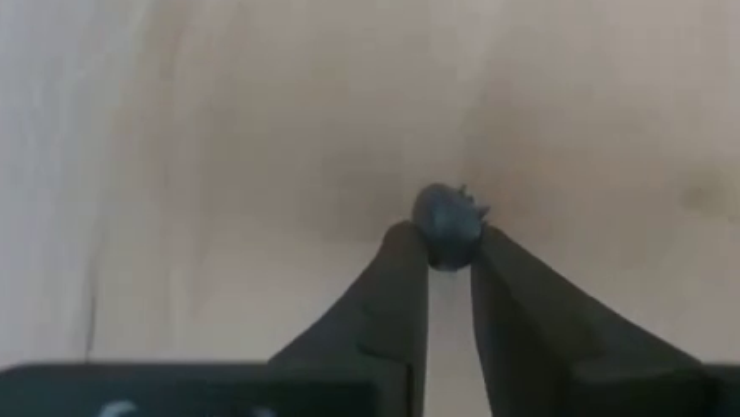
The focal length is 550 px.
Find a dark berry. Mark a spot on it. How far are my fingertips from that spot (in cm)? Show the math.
Where the fingertips would meet: pixel (455, 260), depth ≈ 10.9 cm
Dark berry: pixel (451, 221), depth ≈ 10.9 cm
Ahead = object depth - fingertip depth = 10.9 - 10.9 = 0.0 cm
Right of the fingertips ≈ -0.1 cm
Down from the fingertips ≈ -0.8 cm
Distance = √(ahead² + right² + down²) = √(0.0² + (-0.1)² + (-0.8)²) = 0.8 cm
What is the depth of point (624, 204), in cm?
12.0
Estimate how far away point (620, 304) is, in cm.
12.6
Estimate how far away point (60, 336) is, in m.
0.124
